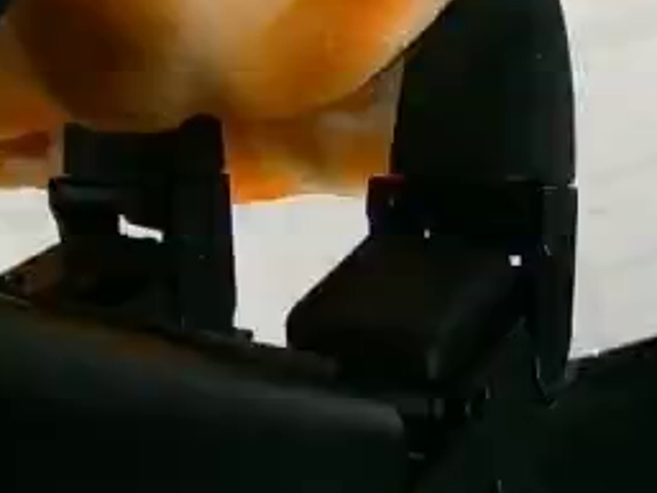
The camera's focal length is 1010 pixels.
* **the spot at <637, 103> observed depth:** 29 centimeters.
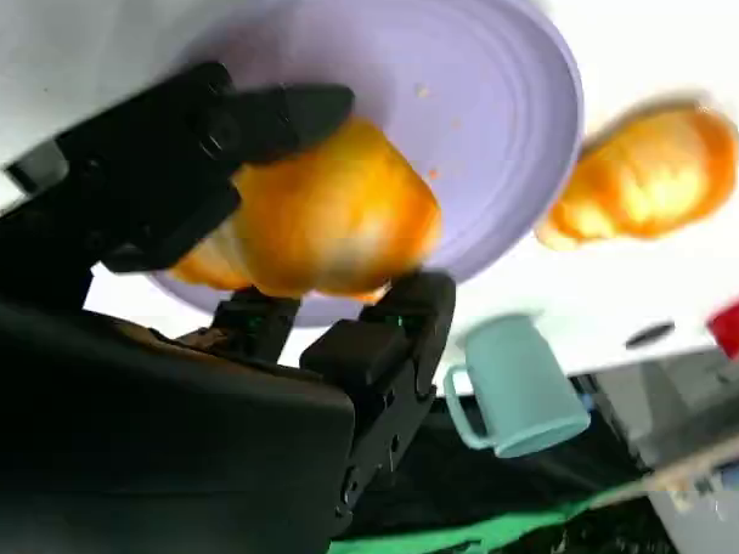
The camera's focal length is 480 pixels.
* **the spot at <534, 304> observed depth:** 39 centimeters.
